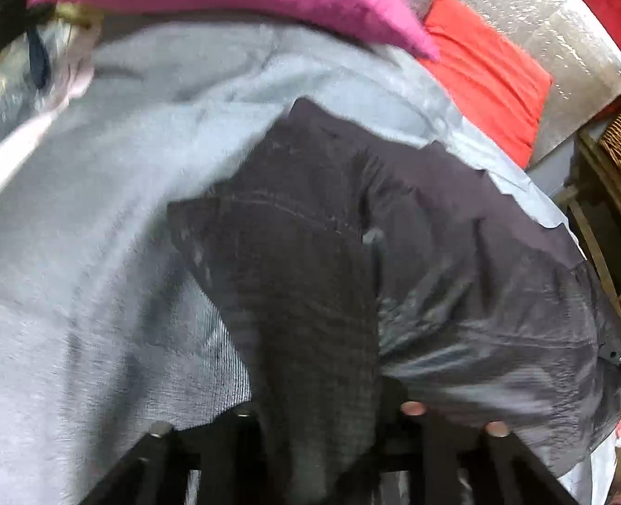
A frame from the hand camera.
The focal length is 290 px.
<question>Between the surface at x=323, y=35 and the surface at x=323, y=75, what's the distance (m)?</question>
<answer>0.050</answer>
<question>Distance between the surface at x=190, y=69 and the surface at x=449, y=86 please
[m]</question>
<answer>0.402</answer>
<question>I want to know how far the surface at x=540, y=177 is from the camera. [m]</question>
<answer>0.690</answer>
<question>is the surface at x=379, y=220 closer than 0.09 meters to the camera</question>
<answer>No.</answer>
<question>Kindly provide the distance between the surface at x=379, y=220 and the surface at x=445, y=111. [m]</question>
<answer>0.278</answer>
